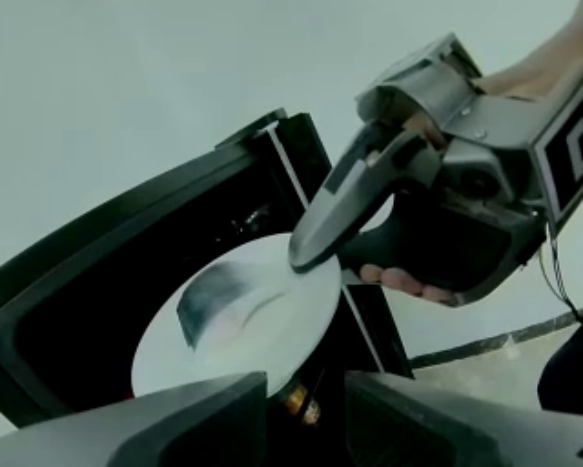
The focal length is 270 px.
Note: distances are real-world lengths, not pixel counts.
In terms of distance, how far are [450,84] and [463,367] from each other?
1109 mm

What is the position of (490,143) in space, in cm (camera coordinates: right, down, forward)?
(7.8, -3.6, 9.1)

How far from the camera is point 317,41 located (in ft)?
1.91

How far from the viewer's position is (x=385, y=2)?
1.698 ft

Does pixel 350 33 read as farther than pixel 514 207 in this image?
Yes

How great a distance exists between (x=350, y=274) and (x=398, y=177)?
0.07m

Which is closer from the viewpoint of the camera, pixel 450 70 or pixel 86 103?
pixel 450 70

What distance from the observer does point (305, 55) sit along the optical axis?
1.973 feet

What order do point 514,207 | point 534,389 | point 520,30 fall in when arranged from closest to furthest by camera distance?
point 514,207 → point 520,30 → point 534,389

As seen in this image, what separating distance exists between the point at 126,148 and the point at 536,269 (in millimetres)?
1217

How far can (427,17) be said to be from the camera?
1.672 ft

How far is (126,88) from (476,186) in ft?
2.83

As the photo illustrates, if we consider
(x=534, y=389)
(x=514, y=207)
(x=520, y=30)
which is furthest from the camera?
(x=534, y=389)

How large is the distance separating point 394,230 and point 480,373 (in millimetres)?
1048

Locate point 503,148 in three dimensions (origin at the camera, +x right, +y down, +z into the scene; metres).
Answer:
(0.080, -0.033, 0.086)

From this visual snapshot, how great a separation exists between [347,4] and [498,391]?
4.197 feet

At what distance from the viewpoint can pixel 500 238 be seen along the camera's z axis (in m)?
0.12

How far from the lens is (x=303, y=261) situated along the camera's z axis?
0.547 ft

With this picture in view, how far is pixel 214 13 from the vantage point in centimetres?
58.2

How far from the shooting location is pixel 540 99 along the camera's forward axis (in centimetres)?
8.2

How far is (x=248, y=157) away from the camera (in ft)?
1.05

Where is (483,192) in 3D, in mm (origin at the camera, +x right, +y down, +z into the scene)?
(88, -19, 110)

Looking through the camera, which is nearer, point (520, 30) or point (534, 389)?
point (520, 30)
